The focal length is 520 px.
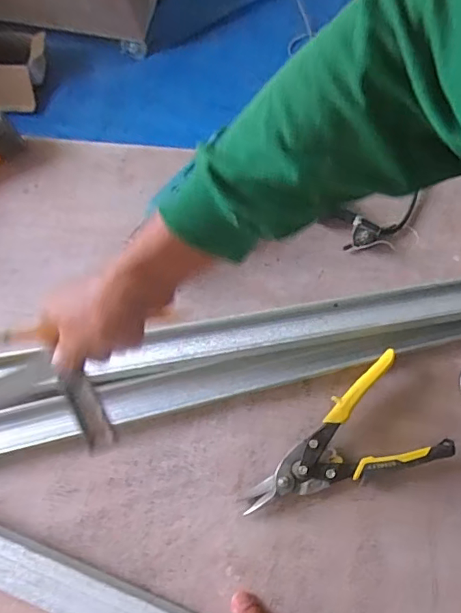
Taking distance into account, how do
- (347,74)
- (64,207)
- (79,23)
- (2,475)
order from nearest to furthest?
1. (347,74)
2. (2,475)
3. (64,207)
4. (79,23)

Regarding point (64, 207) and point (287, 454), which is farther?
point (64, 207)

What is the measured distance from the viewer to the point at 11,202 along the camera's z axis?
2.509 feet

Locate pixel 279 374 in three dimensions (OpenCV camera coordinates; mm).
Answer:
(65, 85, 605)

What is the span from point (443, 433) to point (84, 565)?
16.37 inches

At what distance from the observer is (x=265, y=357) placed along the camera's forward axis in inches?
24.13

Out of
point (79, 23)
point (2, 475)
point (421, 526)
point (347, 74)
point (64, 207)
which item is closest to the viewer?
point (347, 74)

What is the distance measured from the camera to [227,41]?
5.813 ft

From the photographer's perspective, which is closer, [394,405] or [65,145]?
[394,405]

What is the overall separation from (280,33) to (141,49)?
42.8 centimetres

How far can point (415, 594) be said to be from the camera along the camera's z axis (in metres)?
0.503

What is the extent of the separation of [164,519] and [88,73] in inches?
61.96

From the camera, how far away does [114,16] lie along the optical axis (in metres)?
1.642

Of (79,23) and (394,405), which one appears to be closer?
(394,405)

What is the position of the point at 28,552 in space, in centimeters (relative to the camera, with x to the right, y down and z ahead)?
(-19.3, 25.6, 56.2)

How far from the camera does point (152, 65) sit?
5.936 ft

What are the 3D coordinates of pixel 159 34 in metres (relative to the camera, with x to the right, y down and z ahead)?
(-0.171, -0.801, 1.747)

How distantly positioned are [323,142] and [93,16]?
1590mm

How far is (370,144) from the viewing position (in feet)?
1.020

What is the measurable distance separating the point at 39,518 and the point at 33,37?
1.454m

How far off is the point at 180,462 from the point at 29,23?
4.991 ft

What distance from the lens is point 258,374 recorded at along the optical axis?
612mm

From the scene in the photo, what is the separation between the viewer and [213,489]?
582 mm
